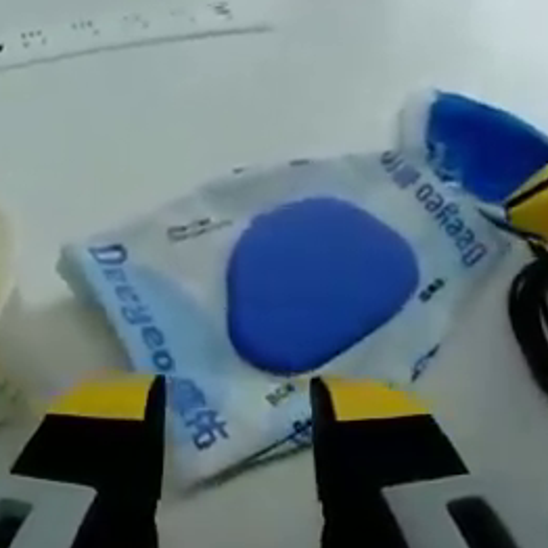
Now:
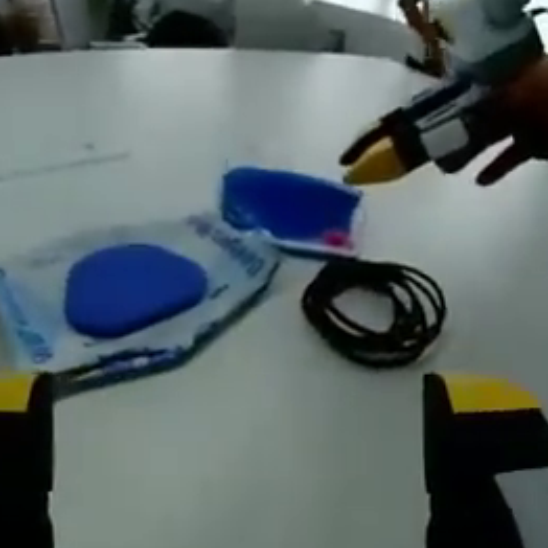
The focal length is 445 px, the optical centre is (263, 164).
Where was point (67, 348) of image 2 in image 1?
[244, 409]
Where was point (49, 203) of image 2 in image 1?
[172, 102]
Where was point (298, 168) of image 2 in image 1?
[477, 86]
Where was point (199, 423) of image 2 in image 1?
hidden
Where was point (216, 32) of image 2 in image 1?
out of view
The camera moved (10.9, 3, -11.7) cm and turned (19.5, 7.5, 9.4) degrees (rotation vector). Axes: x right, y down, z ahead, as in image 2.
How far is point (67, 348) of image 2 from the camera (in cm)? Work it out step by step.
Same point in image 1: (244, 409)
Lens distortion: too large to triangulate
Estimated depth ≈ 23.0 cm
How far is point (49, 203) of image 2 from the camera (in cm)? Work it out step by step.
Same point in image 1: (172, 102)
Lens distortion: too large to triangulate
Estimated depth ≈ 38.6 cm
